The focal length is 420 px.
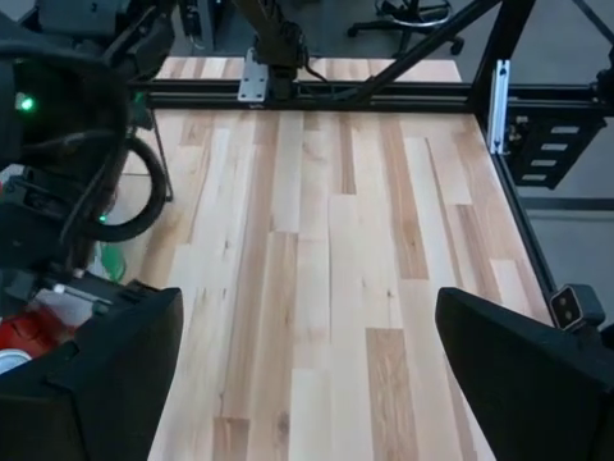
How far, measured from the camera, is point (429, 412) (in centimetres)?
45.9

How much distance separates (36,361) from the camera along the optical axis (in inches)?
2.50

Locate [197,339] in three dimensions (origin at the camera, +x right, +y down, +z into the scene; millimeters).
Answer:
(-133, 132, 492)

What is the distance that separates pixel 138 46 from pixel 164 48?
0.024 metres

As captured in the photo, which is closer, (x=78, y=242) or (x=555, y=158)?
(x=78, y=242)

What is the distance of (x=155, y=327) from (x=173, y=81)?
83.0 centimetres

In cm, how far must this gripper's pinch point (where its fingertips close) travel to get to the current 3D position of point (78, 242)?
18.8

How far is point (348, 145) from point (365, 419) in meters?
0.450

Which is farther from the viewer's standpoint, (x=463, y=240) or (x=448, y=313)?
(x=463, y=240)

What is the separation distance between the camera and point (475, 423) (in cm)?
45.6

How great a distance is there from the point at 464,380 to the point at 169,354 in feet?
0.223

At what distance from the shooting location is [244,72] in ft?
2.646

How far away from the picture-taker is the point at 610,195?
183.5cm

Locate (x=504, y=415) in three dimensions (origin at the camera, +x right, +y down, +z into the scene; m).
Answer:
(0.039, 0.036, 0.084)

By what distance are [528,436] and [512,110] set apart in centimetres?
83.2

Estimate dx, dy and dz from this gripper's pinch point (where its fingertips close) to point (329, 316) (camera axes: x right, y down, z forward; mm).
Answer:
(26, 88, 413)

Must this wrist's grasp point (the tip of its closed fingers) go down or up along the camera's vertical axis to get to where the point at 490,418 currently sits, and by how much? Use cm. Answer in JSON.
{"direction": "down", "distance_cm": 1.9}

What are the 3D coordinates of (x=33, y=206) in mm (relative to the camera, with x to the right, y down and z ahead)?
(-166, -14, 237)

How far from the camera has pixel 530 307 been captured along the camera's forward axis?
549 millimetres

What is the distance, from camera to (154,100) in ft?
2.537

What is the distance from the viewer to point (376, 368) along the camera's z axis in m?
0.487

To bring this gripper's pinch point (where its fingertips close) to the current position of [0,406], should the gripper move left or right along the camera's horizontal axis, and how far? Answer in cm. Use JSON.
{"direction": "left", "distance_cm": 3.5}

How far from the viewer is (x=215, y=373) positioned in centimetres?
46.8

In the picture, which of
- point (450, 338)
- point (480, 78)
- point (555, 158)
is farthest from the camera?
point (555, 158)

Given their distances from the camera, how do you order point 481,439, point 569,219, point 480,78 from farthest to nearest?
point 569,219
point 480,78
point 481,439

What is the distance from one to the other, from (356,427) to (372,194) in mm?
346

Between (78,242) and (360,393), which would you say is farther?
(360,393)
